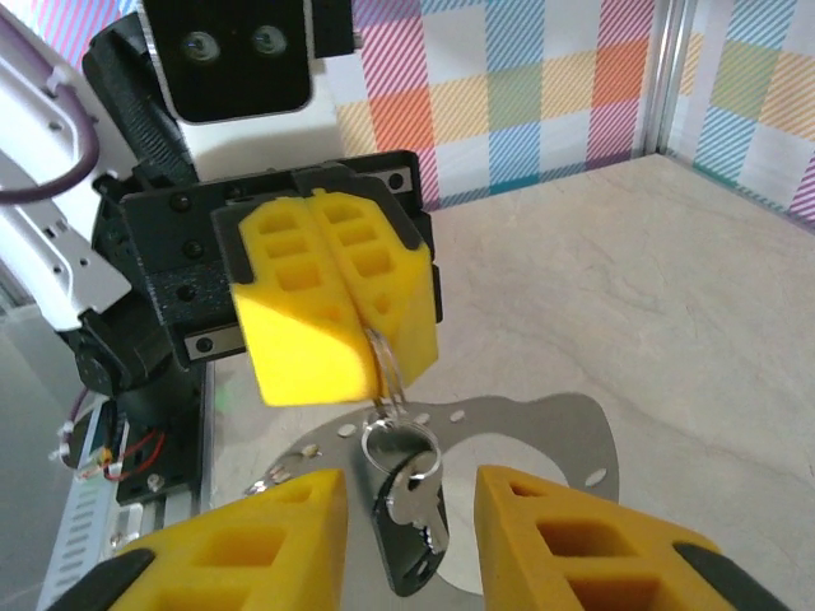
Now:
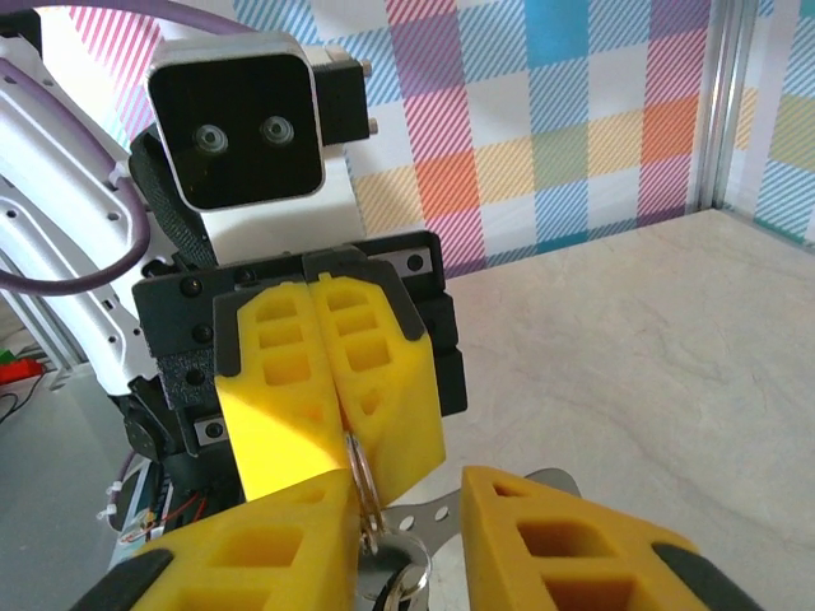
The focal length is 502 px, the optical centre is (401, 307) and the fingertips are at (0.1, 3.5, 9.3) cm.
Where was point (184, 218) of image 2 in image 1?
[160, 131]
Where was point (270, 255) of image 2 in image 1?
[254, 171]
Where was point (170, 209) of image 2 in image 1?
[144, 121]
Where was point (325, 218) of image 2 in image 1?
[307, 136]
